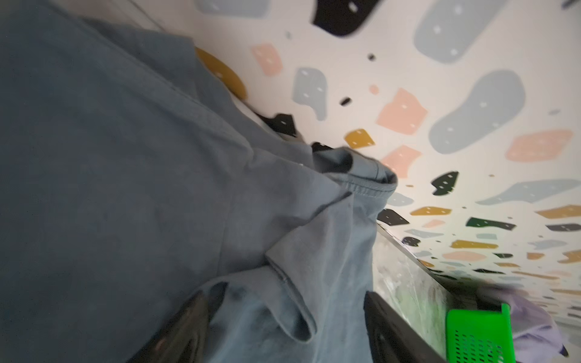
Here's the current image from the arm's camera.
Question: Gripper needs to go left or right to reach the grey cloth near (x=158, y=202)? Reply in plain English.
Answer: With respect to the fingers, the grey cloth near (x=158, y=202) is located on the left.

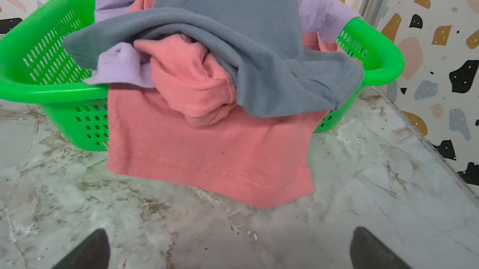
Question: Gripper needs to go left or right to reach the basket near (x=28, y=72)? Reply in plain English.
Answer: With respect to the fingers, the basket near (x=28, y=72) is located on the left.

